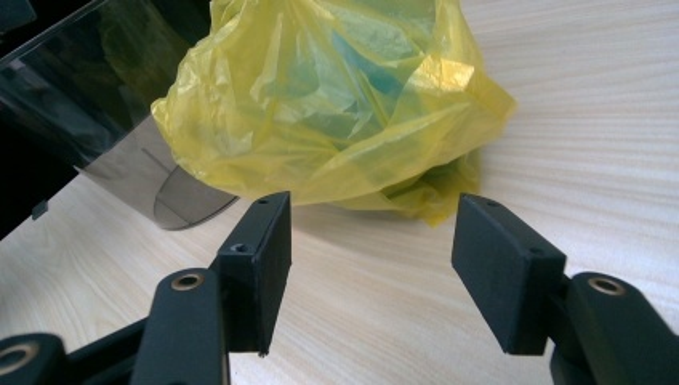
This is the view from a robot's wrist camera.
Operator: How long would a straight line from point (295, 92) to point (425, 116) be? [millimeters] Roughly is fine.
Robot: 64 millimetres
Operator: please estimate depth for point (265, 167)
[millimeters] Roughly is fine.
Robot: 180 millimetres
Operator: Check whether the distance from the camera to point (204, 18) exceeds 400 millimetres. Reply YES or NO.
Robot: NO
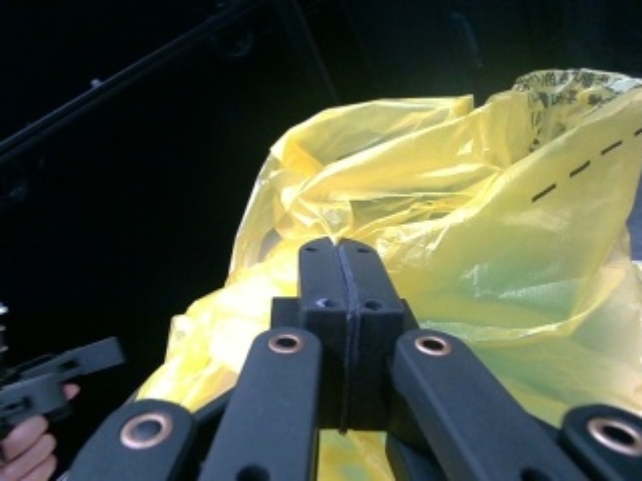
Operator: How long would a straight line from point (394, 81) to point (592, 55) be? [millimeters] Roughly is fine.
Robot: 1032 millimetres
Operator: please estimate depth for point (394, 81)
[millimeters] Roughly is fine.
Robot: 1592 millimetres
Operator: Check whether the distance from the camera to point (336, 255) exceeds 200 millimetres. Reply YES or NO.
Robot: NO
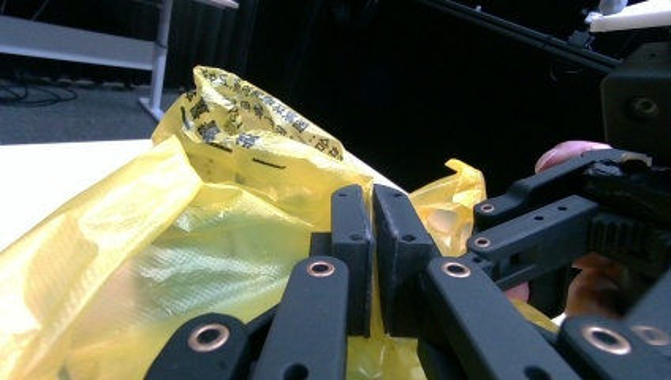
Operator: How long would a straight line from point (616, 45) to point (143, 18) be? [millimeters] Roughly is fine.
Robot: 2273 millimetres
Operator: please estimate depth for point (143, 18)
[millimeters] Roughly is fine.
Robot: 2000 millimetres
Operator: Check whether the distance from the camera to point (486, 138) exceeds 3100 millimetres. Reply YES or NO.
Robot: NO
